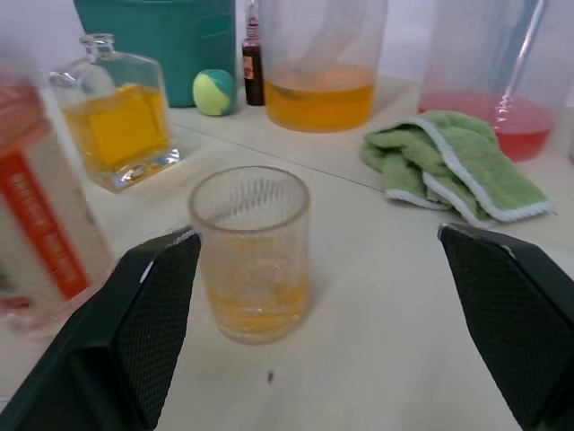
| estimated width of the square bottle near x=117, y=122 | 104 mm |
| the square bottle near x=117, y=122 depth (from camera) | 345 mm |
